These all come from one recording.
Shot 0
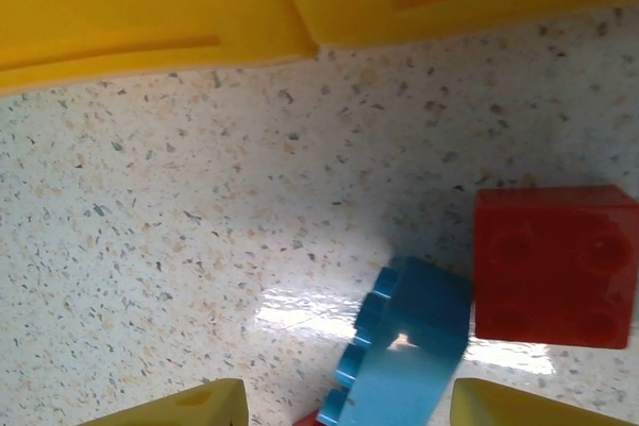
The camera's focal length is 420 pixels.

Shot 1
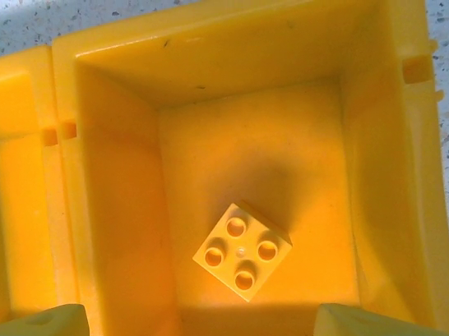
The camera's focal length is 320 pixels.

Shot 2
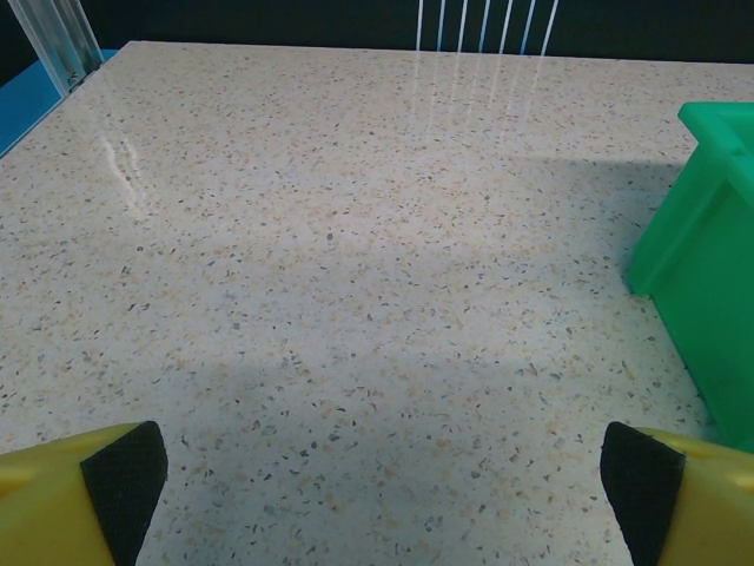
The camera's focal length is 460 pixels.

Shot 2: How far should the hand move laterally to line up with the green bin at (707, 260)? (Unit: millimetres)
right by 125
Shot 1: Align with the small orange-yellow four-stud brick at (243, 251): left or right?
right
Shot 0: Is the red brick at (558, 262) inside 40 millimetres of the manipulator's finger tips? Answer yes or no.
no
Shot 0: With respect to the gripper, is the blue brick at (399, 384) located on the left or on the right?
right
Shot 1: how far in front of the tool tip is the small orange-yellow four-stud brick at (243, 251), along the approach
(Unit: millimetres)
46
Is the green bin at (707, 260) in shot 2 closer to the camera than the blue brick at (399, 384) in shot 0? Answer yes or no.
no
